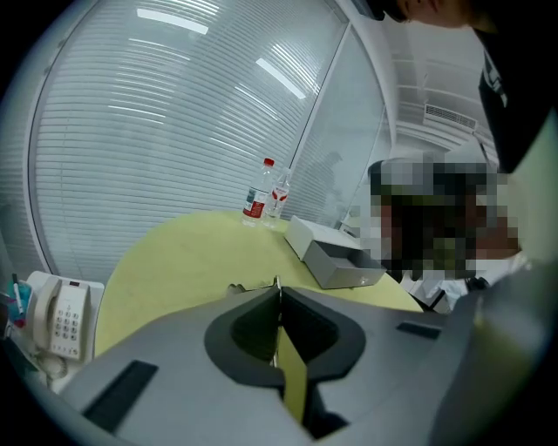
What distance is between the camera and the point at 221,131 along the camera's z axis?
0.41 m

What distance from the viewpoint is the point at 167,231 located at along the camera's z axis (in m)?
0.25

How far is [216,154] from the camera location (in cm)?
44.3

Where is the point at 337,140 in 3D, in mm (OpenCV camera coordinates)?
(432, -609, 834)

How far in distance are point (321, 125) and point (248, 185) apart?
23.18 inches

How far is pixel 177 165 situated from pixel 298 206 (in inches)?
27.98

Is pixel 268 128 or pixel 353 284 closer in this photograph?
pixel 353 284

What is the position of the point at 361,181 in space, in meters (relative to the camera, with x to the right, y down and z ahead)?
(1.030, -0.519, 1.461)

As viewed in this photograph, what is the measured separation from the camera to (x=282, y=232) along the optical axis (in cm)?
51.6

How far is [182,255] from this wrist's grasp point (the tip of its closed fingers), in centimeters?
21.1

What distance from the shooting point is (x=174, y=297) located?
133 millimetres

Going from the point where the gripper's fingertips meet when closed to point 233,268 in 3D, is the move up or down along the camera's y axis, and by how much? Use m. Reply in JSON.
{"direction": "down", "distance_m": 0.033}

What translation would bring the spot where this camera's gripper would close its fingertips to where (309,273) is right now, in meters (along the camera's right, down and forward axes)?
(0.064, 0.071, 0.192)

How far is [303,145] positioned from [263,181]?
0.41m

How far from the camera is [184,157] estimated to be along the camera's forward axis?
37.6 centimetres

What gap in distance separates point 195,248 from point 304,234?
27.2 centimetres

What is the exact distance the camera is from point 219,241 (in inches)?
11.76

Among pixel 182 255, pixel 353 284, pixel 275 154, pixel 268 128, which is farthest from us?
pixel 275 154

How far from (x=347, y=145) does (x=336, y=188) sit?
0.38 m

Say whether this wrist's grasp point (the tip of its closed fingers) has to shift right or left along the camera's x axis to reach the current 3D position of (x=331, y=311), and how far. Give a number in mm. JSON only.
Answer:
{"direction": "right", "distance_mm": 21}

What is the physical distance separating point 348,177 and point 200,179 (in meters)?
1.25

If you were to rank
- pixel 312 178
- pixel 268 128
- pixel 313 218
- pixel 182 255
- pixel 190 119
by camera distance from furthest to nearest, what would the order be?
pixel 313 218, pixel 312 178, pixel 268 128, pixel 190 119, pixel 182 255

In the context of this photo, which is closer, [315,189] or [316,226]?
[316,226]

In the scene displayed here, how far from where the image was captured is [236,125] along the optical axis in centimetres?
43.3

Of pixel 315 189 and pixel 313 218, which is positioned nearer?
pixel 315 189

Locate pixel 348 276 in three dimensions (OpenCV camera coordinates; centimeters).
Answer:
(15.4, 12.1, 26.4)

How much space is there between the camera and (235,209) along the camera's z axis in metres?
0.60
